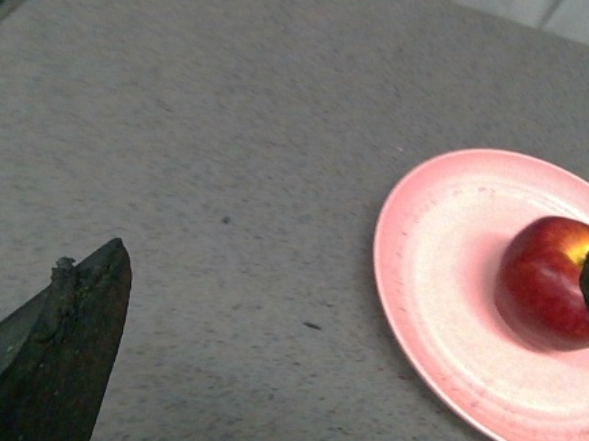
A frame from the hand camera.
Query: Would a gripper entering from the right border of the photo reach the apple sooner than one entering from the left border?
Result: Yes.
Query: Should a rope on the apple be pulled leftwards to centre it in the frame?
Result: Yes.
